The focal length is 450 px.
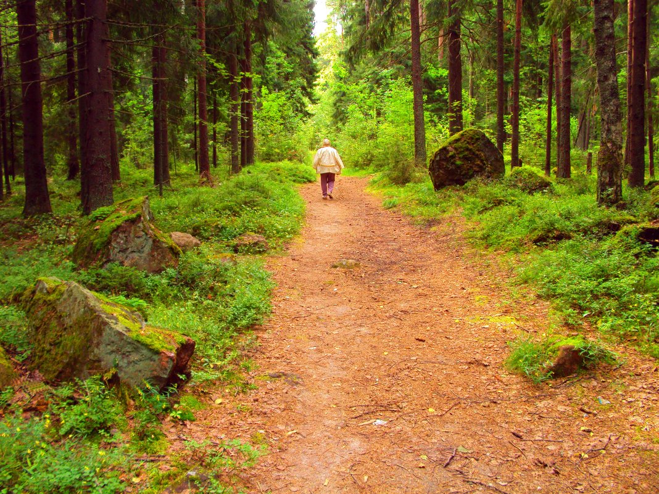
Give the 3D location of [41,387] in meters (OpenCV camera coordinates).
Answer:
(-2.48, 1.21, 3.89)

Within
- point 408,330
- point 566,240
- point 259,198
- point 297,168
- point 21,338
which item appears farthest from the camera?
point 297,168

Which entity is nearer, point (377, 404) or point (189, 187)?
point (377, 404)

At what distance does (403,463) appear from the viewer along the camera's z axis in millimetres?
3674

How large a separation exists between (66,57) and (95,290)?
14.5 meters

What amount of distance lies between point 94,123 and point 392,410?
881cm

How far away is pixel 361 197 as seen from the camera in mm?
17656

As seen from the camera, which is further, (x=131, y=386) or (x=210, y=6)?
(x=210, y=6)

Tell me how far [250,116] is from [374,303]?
648 inches

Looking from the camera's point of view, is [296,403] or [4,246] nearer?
[296,403]

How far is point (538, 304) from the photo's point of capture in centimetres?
620

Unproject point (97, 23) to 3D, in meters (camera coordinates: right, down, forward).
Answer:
(-4.84, -4.67, 9.42)

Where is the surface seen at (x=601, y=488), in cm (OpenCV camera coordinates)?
(193, 171, 320)

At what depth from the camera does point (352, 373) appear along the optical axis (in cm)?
518

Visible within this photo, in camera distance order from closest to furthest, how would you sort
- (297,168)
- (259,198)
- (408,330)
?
(408,330) < (259,198) < (297,168)

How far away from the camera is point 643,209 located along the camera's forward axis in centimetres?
819

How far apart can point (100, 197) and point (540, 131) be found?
2402 centimetres

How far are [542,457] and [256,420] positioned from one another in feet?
8.14

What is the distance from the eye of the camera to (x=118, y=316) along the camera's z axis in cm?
441

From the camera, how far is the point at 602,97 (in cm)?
849

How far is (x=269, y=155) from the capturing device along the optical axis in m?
26.1

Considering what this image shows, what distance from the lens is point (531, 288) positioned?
671cm

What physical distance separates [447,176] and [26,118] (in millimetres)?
12189
